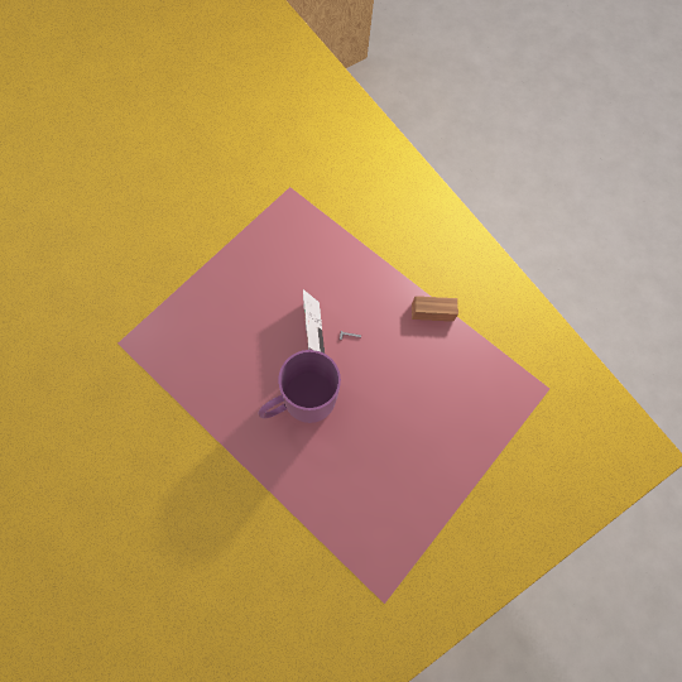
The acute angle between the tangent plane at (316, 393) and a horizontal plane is 0°.
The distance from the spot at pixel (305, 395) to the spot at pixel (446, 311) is 10.6 inches.
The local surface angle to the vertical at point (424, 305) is 90°.
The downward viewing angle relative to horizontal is 70°.
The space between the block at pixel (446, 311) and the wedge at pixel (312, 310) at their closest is 6.0 inches.
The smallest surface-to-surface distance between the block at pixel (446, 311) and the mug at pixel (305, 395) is 6.9 inches.
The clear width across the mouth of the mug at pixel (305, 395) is 3.2 inches.
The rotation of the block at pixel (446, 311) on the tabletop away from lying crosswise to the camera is 2°.
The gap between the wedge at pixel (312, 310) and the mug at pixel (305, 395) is 0.8 inches.
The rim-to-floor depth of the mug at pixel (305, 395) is 4.1 inches.
